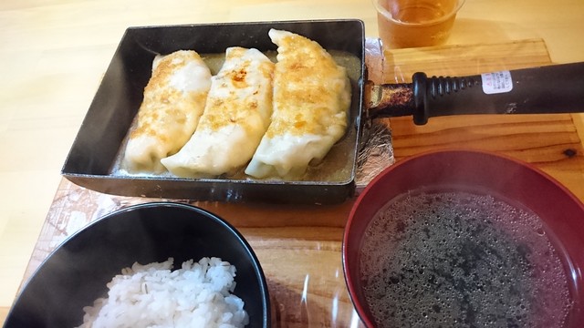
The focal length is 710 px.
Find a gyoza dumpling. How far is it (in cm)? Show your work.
Position in the image: (302, 107)
Endpoints: (286, 177), (317, 44)
Apparent size = sqrt((317 - 286)**2 + (177 - 44)**2) = 137 px
Real size ~ 8.3 cm
Distance from the camera = focal length * real size / apparent size = 710 * 8.3 / 137 = 43.0 cm
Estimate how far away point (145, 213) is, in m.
0.37
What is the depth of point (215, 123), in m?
0.44
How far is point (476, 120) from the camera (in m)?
0.43
